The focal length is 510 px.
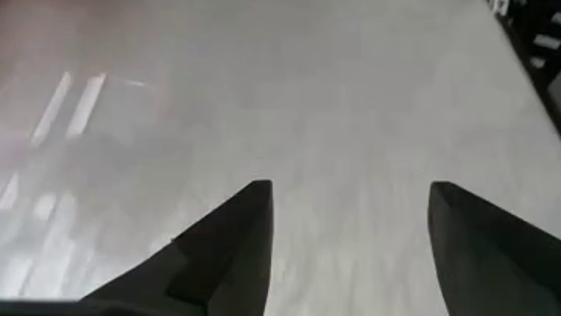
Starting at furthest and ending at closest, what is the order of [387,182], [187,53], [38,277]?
[187,53], [387,182], [38,277]

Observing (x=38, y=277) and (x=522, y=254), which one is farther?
(x=38, y=277)

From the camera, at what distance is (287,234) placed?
1.091 ft

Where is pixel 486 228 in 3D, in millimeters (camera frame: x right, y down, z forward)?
(33, 11, 81)

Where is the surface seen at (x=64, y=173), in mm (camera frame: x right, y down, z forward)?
(-134, 9, 316)

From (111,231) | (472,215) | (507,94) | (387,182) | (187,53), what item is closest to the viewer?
(472,215)

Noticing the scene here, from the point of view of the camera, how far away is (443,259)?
0.317 ft

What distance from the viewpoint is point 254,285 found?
8.9cm

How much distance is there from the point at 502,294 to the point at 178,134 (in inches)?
12.18

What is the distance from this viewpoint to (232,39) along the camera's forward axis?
1.494 ft

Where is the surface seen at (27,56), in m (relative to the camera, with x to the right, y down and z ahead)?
(-0.188, -0.075, 0.372)

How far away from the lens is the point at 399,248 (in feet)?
1.147

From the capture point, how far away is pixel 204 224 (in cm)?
8.5

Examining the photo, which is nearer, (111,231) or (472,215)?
(472,215)

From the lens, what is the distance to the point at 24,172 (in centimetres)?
30.9

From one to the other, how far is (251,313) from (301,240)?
9.70 inches

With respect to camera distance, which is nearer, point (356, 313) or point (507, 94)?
point (356, 313)

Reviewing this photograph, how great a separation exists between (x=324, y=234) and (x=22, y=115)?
21.6cm

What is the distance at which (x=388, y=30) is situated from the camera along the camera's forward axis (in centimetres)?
54.5

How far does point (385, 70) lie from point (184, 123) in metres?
0.219

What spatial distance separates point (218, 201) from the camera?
335mm

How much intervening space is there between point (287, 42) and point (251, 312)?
41.1cm
